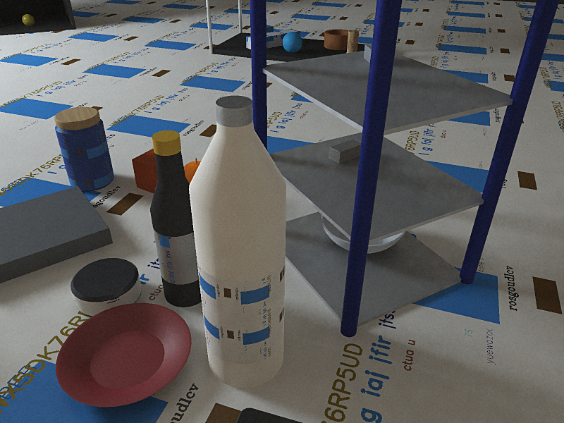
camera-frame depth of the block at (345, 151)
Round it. 67 centimeters
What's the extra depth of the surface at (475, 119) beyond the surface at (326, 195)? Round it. 57 centimeters
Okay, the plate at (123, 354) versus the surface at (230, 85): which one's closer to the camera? the plate at (123, 354)
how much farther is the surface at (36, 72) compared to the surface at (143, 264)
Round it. 76 centimeters
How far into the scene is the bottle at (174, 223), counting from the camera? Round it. 55 centimeters
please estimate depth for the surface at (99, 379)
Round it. 52 centimeters
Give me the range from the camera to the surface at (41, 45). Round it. 172 centimeters
